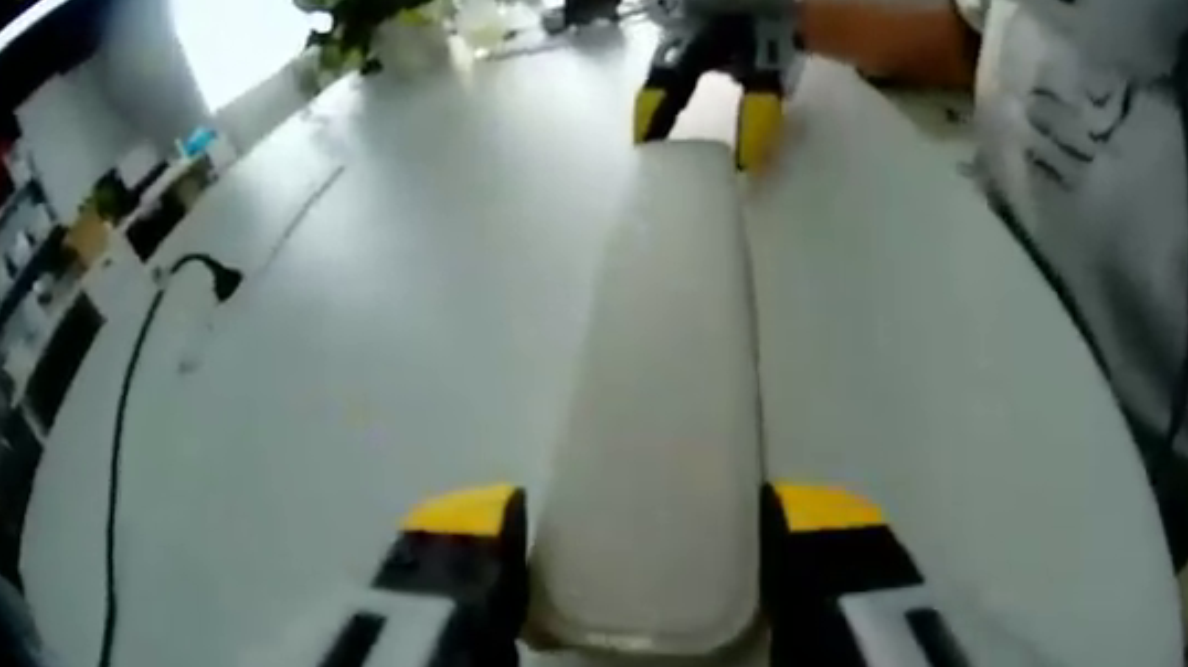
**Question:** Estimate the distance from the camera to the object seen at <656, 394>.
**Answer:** About 5.4 inches

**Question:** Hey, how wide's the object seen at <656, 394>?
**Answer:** About 2.2 inches

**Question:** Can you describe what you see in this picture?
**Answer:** My gripper's jaws are on either side of a long, pale, rounded object on a white table, with another gripper at its far end and a black cable off to the left.

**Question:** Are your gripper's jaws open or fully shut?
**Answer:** They are open, with the long pale object between them.

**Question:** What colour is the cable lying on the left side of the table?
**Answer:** Black

